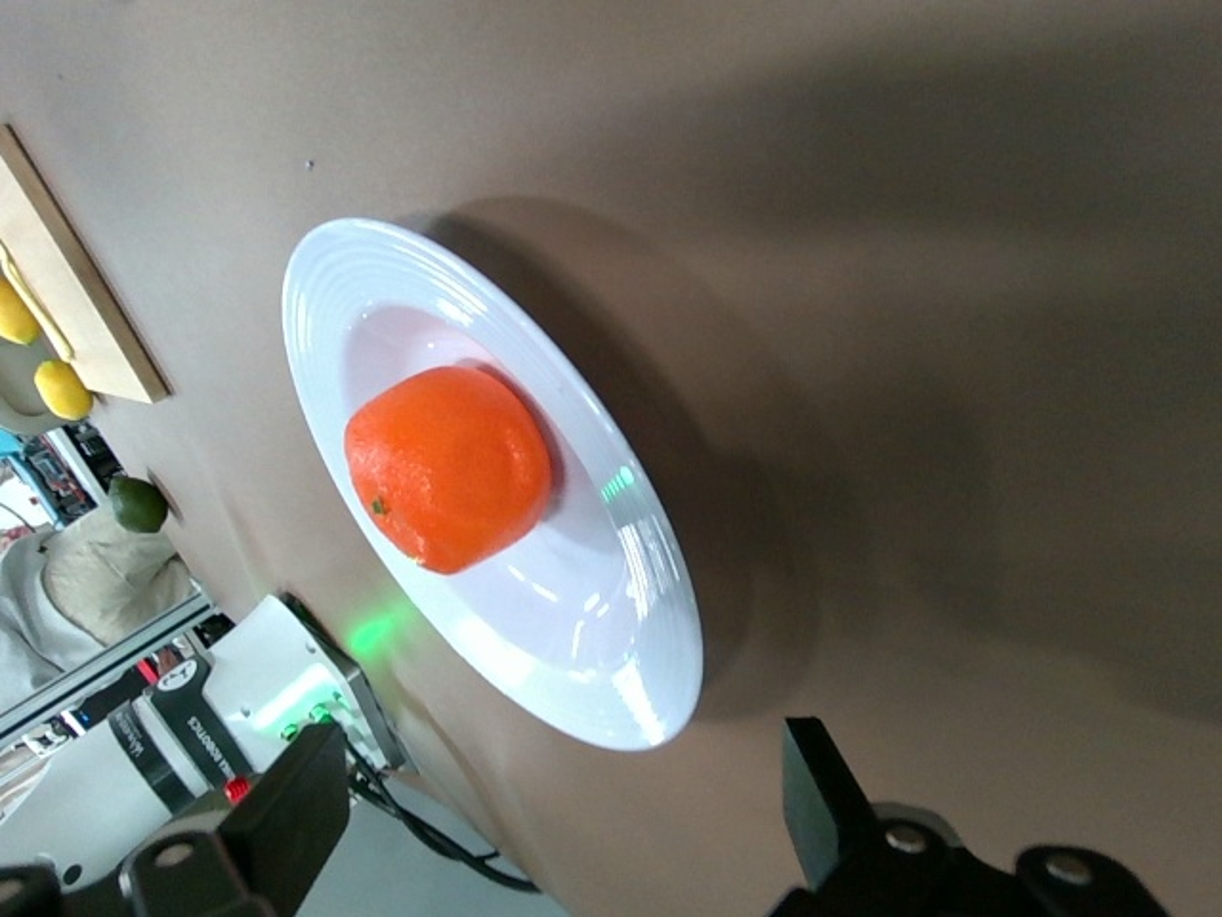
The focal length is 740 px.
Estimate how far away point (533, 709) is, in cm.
31.8
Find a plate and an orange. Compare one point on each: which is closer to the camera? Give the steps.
Plate: at (575, 619), depth ≈ 29.1 cm
Orange: at (447, 449), depth ≈ 23.6 cm
Depths: 23.6 < 29.1
Closer to the camera: orange
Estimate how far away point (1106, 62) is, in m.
0.113
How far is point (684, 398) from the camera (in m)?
0.213
